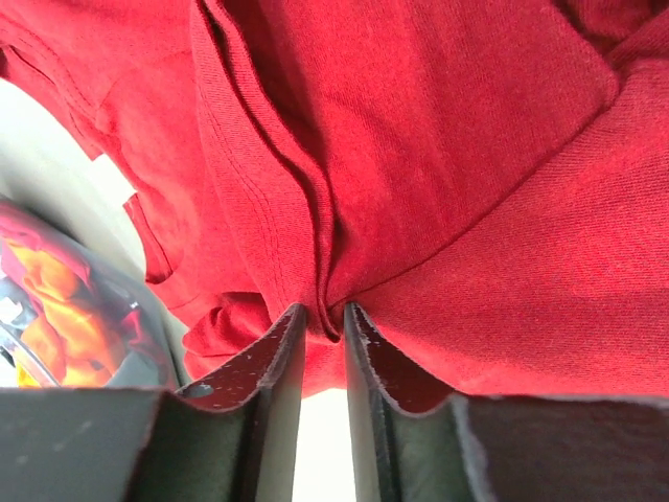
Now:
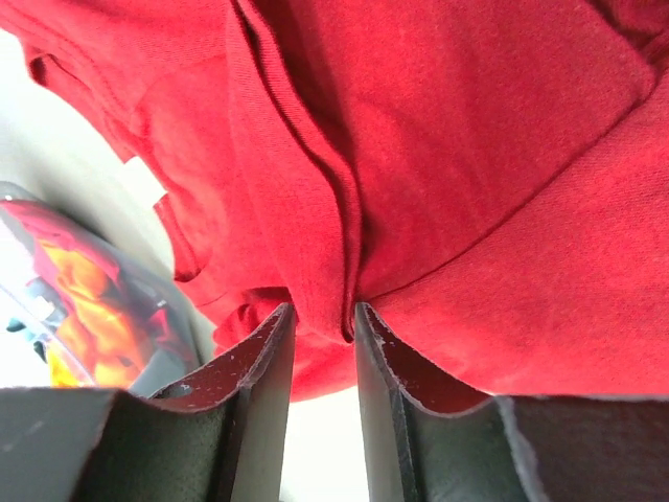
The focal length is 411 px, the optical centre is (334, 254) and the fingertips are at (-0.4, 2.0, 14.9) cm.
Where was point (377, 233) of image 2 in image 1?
[346, 238]
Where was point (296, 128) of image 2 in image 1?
[265, 130]
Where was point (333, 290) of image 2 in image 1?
[307, 295]
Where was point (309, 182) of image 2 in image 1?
[280, 185]
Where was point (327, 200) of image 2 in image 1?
[299, 204]
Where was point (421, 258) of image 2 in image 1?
[385, 264]
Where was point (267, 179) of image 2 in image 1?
[236, 182]
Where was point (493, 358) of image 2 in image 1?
[456, 365]
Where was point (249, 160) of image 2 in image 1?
[217, 162]
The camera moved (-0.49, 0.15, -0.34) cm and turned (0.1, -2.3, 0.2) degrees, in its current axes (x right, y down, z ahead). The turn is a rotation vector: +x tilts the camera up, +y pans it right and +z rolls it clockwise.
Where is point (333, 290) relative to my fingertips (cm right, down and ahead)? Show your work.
Match in image 1: (307, 295)
Lens distortion: small
Corrected for the turn = (307, 295) rotated by (-0.1, 2.3, -0.2) degrees = (324, 296)
Disparity in x = 324 - 333 = -9 px, too small to triangulate
Depth: about 14.8 cm
Right of the camera = (x - centre x) * depth / focal length = (333 - 334) * 14.8 / 411 = 0.0 cm
Down from the camera = (y - centre y) * depth / focal length = (290 - 254) * 14.8 / 411 = 1.3 cm
From the fingertips = (right, down, depth) - fingertips = (0.0, 1.3, 14.8) - (-0.4, 2.0, 14.9) = (0.4, -0.7, -0.1) cm
Between the fingers? yes
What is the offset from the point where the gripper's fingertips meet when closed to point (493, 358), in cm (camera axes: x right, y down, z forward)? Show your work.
Match in image 1: (456, 365)
Lens distortion: small, but the point shifts too little to triangulate reliably
Depth: about 13.8 cm
Right of the camera = (x - centre x) * depth / focal length = (493 - 334) * 13.8 / 411 = 5.3 cm
Down from the camera = (y - centre y) * depth / focal length = (358 - 254) * 13.8 / 411 = 3.5 cm
From the fingertips = (right, down, depth) - fingertips = (5.3, 3.5, 13.8) - (-0.4, 2.0, 14.9) = (5.7, 1.5, -1.1) cm
Between the fingers? no
